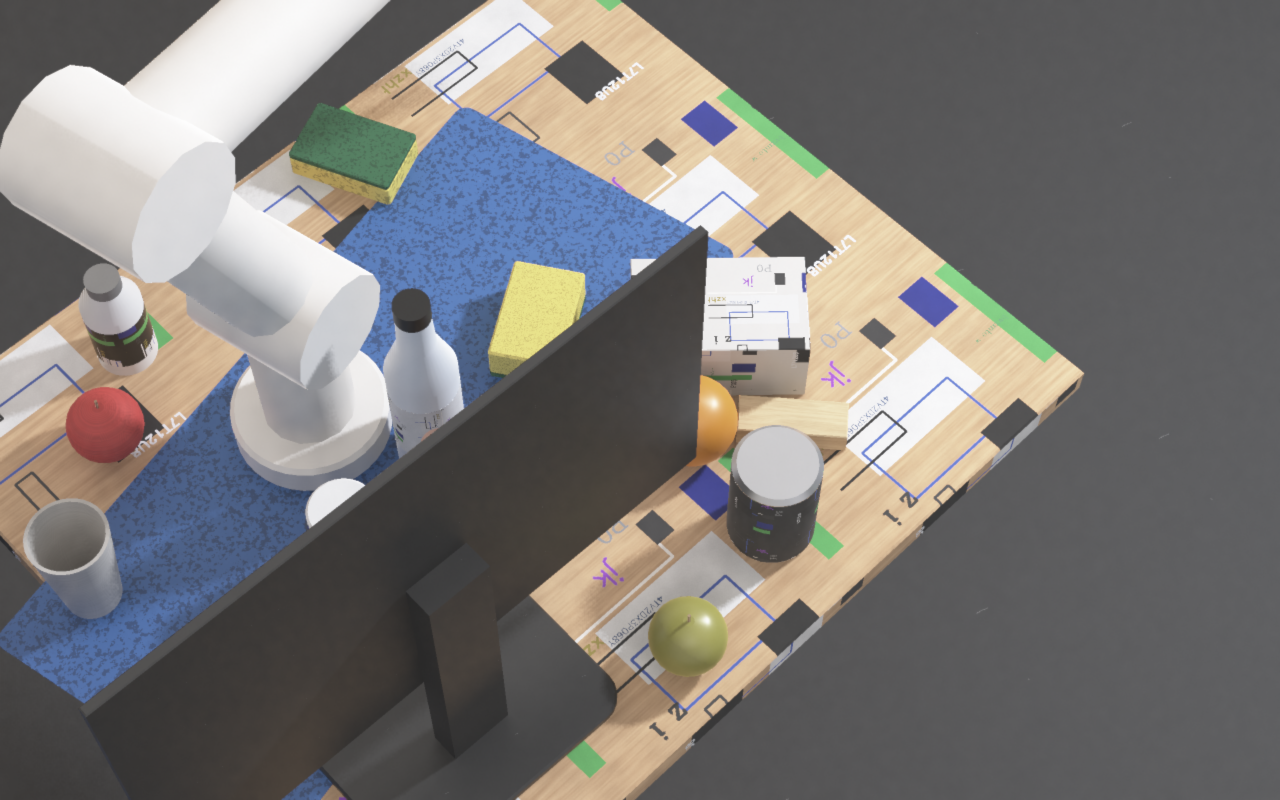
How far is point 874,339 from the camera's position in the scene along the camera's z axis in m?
1.967

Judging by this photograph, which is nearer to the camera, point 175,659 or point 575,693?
point 175,659

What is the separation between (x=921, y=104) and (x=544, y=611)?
1.543 meters

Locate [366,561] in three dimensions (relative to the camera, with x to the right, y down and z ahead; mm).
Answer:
(-179, 105, 1458)

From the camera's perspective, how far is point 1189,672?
273.1 cm

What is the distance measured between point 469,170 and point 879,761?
995 millimetres

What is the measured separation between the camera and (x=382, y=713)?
65.22 inches

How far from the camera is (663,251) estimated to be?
2.011 meters

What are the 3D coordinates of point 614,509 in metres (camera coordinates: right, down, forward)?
(-0.020, 0.084, 1.719)

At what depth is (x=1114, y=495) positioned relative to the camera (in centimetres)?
285.3

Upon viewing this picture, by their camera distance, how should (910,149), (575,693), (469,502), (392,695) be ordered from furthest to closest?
1. (910,149)
2. (575,693)
3. (392,695)
4. (469,502)

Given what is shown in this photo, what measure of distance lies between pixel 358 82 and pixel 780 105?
60.1cm

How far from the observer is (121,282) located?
1.867 metres

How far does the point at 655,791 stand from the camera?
265.1 cm

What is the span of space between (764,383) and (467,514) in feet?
1.520

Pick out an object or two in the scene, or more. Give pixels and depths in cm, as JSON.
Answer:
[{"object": "can", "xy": [774, 493], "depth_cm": 176.5}, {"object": "monitor", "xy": [430, 589], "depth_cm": 153.4}]

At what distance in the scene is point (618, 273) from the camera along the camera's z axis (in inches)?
78.71

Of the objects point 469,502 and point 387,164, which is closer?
point 469,502
